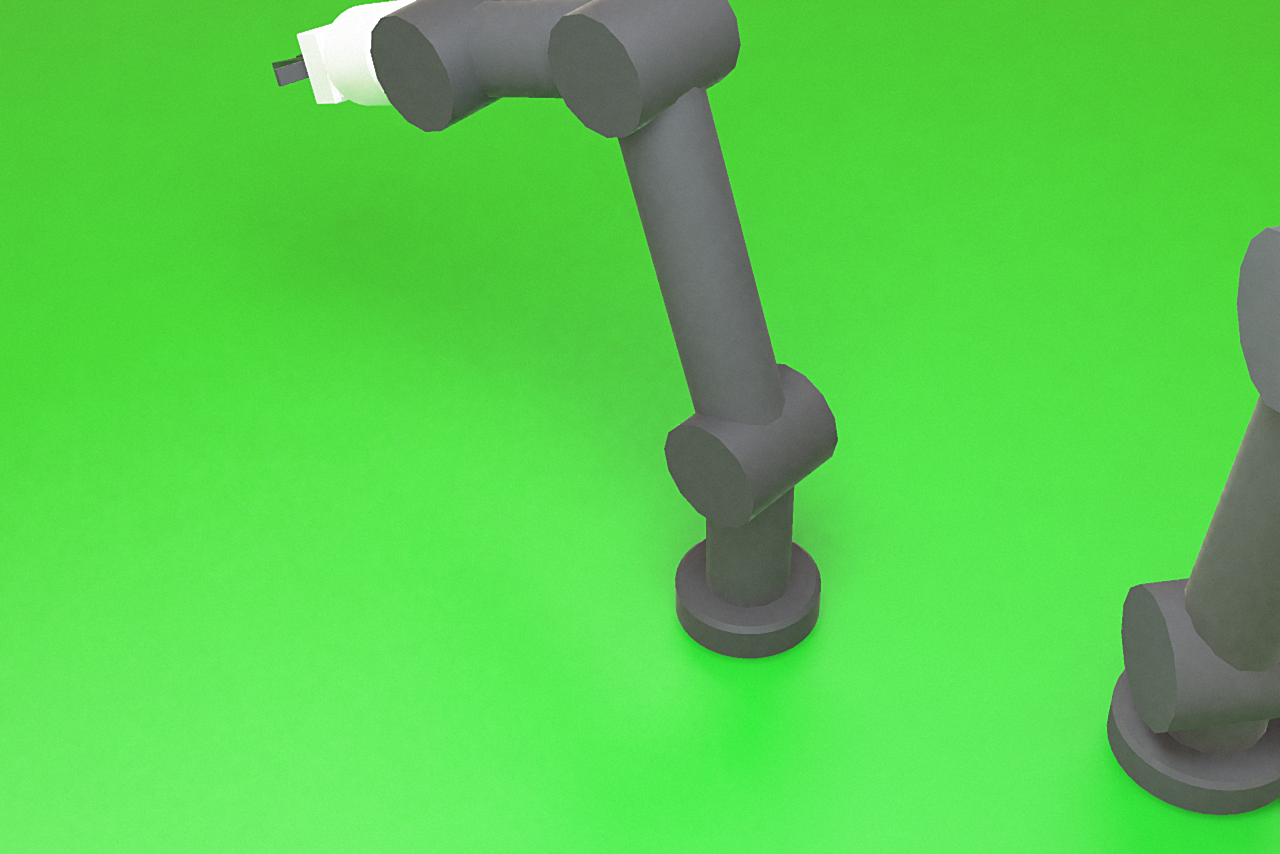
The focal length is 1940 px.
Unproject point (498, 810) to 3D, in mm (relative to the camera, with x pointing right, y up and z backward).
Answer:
(-100, -270, -1364)

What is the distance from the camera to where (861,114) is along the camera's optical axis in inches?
80.09

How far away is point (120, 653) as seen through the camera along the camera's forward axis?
1.483m

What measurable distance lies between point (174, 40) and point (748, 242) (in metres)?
0.746

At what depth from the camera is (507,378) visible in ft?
5.645

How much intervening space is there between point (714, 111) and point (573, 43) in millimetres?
827

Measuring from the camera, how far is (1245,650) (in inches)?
49.68

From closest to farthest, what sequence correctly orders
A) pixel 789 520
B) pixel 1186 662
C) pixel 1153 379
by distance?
pixel 1186 662
pixel 789 520
pixel 1153 379

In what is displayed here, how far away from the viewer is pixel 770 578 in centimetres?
144.3

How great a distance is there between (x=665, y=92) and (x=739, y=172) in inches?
29.11

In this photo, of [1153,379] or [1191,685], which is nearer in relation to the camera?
[1191,685]

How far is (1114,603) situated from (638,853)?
17.08 inches

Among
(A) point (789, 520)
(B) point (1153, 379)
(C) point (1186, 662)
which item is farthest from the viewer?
(B) point (1153, 379)

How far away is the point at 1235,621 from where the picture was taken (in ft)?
4.085

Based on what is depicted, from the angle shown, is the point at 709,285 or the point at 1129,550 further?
the point at 1129,550

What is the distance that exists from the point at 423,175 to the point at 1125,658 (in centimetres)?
91.8

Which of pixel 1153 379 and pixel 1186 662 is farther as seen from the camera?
pixel 1153 379

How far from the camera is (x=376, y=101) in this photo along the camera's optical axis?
4.678 ft

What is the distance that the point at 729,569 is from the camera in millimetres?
1436

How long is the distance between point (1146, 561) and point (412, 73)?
0.690 m

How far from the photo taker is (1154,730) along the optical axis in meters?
1.329

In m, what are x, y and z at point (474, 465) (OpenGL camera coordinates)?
(-0.140, -0.032, -1.635)

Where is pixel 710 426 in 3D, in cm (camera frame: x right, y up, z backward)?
(4.9, 0.0, -134.5)
